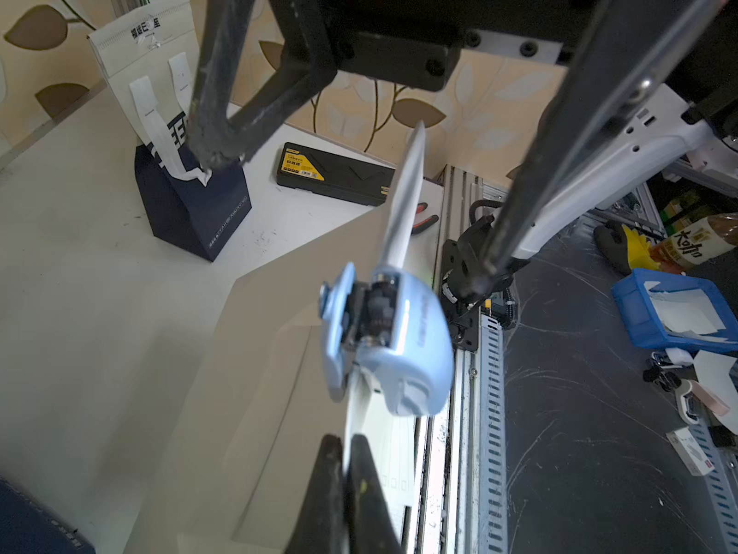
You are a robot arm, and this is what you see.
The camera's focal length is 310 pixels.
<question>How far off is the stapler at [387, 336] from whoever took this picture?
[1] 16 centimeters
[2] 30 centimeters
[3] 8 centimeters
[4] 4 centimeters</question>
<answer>3</answer>
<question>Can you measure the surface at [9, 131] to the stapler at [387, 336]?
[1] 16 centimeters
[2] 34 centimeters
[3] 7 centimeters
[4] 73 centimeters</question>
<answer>4</answer>
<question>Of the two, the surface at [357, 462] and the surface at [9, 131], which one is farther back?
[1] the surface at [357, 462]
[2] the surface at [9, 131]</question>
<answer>2</answer>
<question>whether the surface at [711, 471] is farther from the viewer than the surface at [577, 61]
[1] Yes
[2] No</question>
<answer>1</answer>
